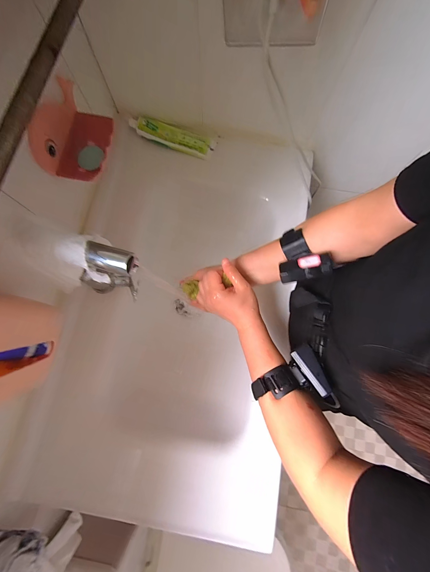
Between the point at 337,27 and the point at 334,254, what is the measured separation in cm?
34.7

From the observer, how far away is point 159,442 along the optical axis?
1.503 ft

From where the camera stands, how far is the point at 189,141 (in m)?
0.555

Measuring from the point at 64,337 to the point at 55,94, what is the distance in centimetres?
49.5

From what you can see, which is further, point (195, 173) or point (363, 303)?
point (195, 173)

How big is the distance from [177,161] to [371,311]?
1.698 feet

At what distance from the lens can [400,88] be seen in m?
0.461

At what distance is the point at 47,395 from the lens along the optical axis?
1.595 feet

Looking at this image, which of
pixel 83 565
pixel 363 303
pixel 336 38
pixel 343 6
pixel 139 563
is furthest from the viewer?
pixel 139 563

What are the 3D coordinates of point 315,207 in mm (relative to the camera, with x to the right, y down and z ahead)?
(305, -239, 723)

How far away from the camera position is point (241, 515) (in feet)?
1.372

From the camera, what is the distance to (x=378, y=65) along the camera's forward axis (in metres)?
0.420

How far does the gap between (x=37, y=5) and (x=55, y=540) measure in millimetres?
876

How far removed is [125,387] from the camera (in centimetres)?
55.7

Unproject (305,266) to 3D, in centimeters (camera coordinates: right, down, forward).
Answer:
(12.5, -2.7, 32.9)

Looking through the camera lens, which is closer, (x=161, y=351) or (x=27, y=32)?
(x=27, y=32)

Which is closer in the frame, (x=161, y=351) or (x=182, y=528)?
(x=182, y=528)

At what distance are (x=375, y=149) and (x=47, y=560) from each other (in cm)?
108.9

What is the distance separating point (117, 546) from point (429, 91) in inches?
47.14

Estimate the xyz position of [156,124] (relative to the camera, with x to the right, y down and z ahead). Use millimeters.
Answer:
(-140, -383, 556)

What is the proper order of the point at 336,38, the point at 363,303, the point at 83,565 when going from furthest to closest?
the point at 83,565 → the point at 336,38 → the point at 363,303

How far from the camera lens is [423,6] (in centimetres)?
33.1

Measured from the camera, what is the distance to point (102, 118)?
1.363 feet
